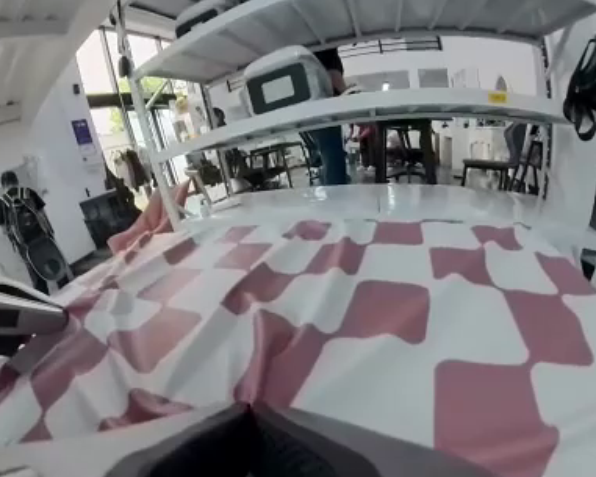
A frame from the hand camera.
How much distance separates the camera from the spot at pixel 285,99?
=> The estimated depth of the spot at pixel 285,99 from the camera is 0.89 metres.
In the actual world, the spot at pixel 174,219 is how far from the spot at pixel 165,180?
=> Taking depth into account, the spot at pixel 174,219 and the spot at pixel 165,180 are 0.21 metres apart.
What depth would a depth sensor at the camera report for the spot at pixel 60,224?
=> The spot at pixel 60,224 is at a depth of 2.47 metres.
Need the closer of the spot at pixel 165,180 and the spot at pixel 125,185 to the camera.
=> Looking at the spot at pixel 165,180 and the spot at pixel 125,185, what sits nearer the lens is the spot at pixel 165,180.
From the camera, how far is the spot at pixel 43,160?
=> The image puts the spot at pixel 43,160 at a depth of 2.33 metres.
